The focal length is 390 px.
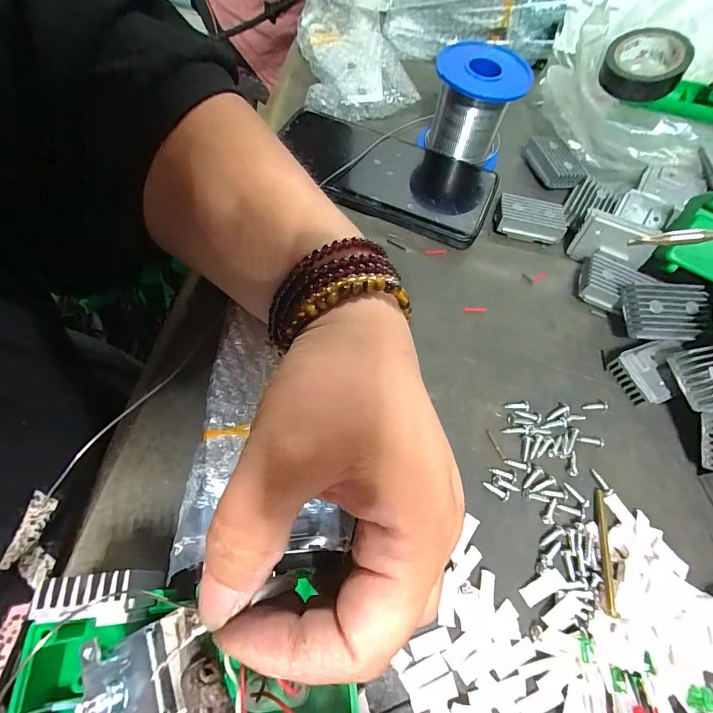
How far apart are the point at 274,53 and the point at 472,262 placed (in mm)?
699

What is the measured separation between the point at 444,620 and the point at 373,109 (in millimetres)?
349

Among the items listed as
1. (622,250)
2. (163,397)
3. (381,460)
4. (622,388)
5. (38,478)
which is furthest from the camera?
(622,250)

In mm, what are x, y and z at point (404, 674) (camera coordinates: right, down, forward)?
(20, 134, 165)

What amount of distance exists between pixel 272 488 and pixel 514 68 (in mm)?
311

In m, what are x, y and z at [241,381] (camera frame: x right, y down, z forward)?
(-0.057, 0.012, 0.194)

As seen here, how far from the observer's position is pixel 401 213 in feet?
0.89

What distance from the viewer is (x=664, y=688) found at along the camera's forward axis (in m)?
0.17

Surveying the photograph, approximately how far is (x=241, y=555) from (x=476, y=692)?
0.433ft

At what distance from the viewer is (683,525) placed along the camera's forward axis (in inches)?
8.08

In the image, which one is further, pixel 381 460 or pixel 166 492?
pixel 166 492

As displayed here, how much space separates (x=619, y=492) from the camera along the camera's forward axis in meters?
0.21

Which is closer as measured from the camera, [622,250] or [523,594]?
[523,594]

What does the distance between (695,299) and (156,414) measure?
31.8 centimetres

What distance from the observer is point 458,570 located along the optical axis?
0.597 ft

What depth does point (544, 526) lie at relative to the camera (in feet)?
0.65

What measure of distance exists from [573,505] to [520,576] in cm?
4.7

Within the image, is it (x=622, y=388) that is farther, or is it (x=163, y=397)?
(x=622, y=388)

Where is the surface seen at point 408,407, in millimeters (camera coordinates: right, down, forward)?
(16, 16, 121)

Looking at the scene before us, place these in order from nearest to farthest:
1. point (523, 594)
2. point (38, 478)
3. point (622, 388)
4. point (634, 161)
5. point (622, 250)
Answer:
point (38, 478)
point (523, 594)
point (622, 388)
point (622, 250)
point (634, 161)

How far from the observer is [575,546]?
7.54 inches

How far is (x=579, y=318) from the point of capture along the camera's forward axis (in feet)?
0.85

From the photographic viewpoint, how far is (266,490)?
0.11m
